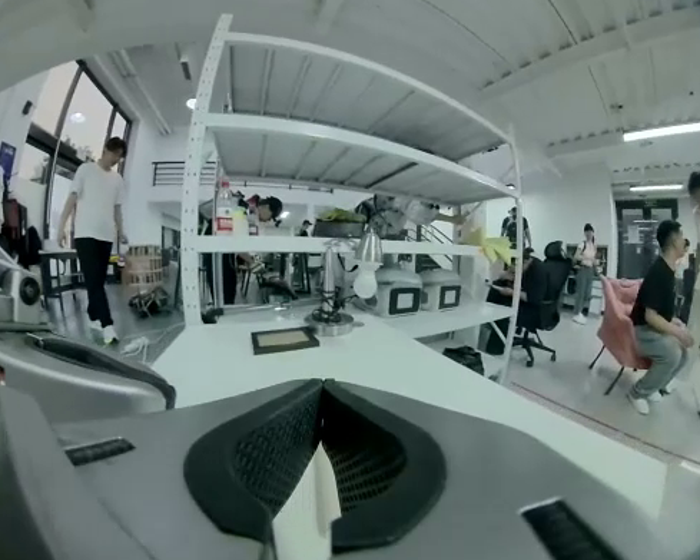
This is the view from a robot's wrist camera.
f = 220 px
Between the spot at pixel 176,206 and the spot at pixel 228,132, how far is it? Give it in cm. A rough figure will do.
481

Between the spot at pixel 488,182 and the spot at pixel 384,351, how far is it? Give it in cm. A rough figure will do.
122

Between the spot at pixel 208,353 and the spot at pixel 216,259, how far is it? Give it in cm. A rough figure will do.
81

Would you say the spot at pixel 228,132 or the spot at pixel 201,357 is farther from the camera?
spot at pixel 228,132

